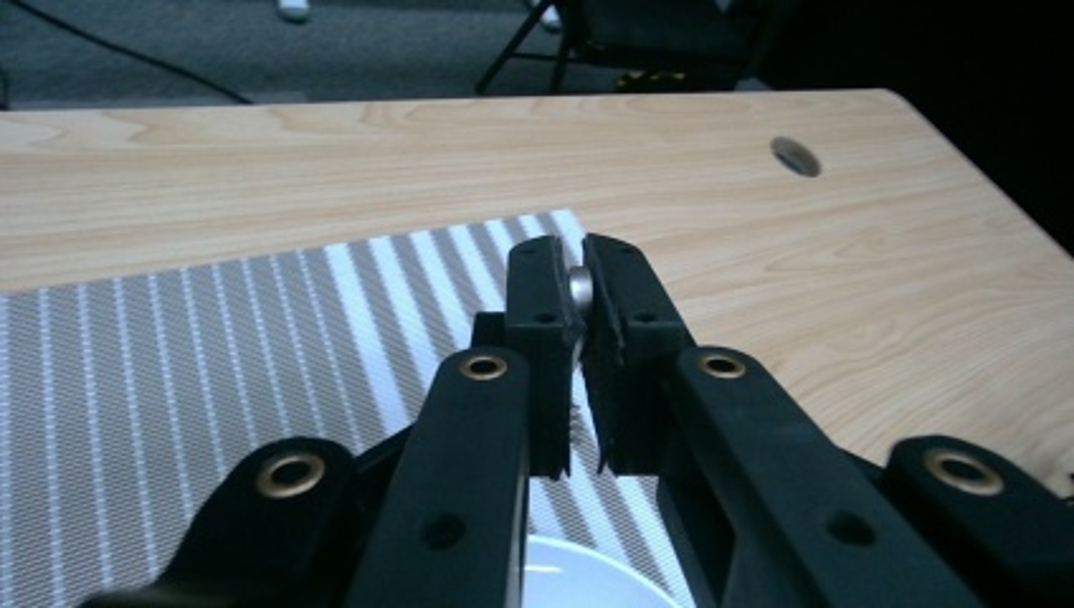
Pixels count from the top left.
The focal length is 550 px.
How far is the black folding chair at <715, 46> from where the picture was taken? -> 108.0cm
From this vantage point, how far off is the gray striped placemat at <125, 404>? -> 21.7cm
